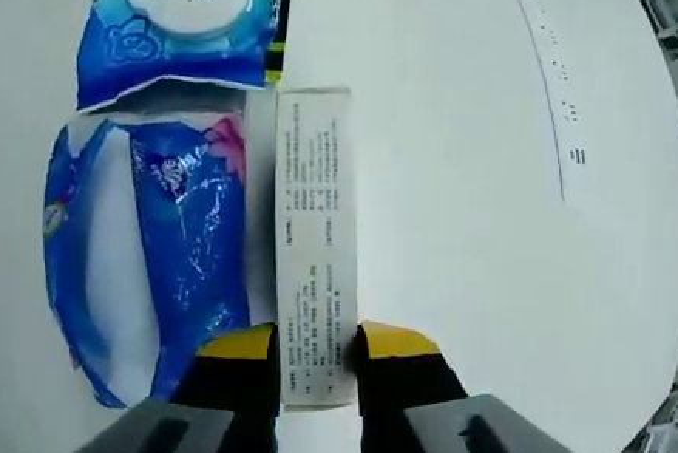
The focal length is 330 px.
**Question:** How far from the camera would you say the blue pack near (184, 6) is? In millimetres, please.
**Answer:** 137 millimetres

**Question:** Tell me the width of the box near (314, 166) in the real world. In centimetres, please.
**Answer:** 2.6 centimetres

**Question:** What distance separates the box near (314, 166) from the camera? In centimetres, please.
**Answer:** 11.2 centimetres

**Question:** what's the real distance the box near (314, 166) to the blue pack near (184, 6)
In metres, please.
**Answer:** 0.109 metres

